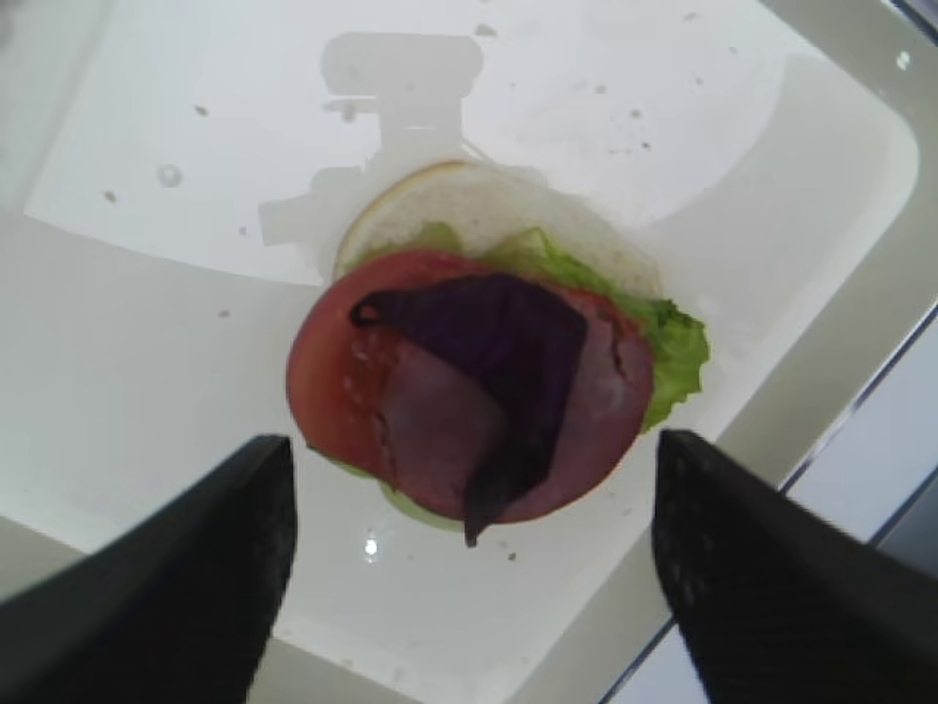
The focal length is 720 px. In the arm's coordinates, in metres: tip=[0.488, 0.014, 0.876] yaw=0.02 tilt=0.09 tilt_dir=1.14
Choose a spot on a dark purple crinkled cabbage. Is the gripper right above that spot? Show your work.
Dark purple crinkled cabbage: at (509, 333)
Going straight down, the gripper lands at: (467, 394)
Offset right in the image ≈ 0.008 m
Offset up in the image ≈ 0.016 m
Image right, in the arm's axes = (cos(yaw), sin(yaw)) = (cos(0.02), sin(0.02)) = (1.000, 0.020)
Image up, in the arm's axes = (-sin(yaw), cos(yaw)) = (-0.020, 1.000)
Move = offset right × image right + offset up × image up = 0.008 × (1.000, 0.020) + 0.016 × (-0.020, 1.000) = (0.008, 0.016) m
Target = tip + move = (0.488, 0.014) + (0.008, 0.016) = (0.496, 0.030) m
Distance to move = √(0.008² + 0.016²) = 0.018 m
Lined up (within 0.02 m)? 0.018 < 0.02, so yes
